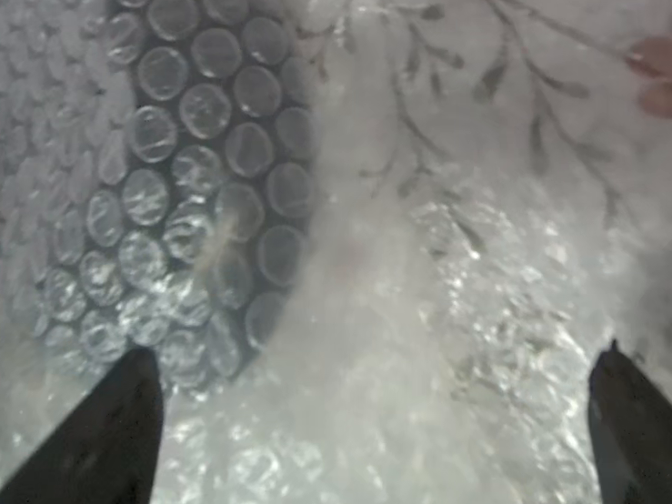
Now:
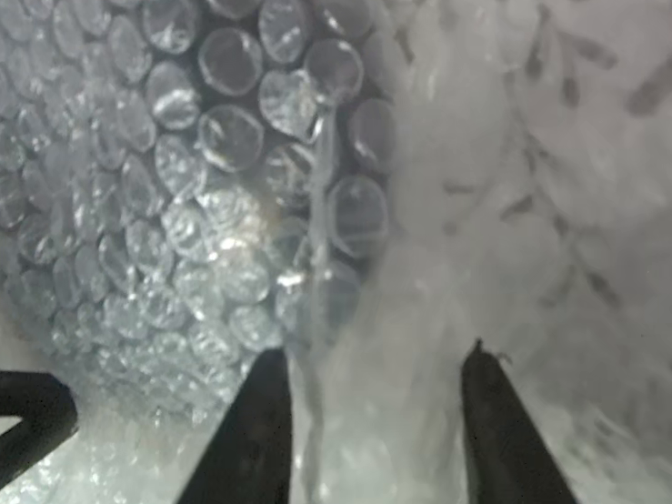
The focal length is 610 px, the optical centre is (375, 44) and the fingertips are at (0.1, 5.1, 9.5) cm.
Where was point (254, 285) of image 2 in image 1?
[211, 263]
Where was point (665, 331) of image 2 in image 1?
[515, 263]
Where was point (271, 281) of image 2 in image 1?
[223, 259]
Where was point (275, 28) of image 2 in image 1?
[211, 53]
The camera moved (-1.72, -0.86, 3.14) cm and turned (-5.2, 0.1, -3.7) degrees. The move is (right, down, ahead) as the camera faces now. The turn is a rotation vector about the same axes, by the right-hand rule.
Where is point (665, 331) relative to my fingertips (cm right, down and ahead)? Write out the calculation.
Same point in image 1: (515, 263)
Lens distortion: small
Corrected for the turn = (515, 263) rotated by (5.2, -0.1, 3.7) degrees = (498, 210)
Parallax in x = 498 − 665 = -167 px
Pixels from centre = 498 − 375 = 123 px
Depth = (focal length × move right − pixels from centre × move ahead) / parallax = (610 × (-1.72) − 123 × 3.14) / (-167) = (-1049.2 − 386.22) / (-167) = -1435.42 / (-167) = 8.6 cm
Right of the camera ≈ 4.1 cm
Down from the camera ≈ 3.8 cm
From the fingertips = (right, down, depth) − fingertips = (4.1, 3.8, 8.6) − (0.1, 5.1, 9.5) = (4.0, -1.3, -0.9) cm
Would closing now pinch that exact spot? maybe
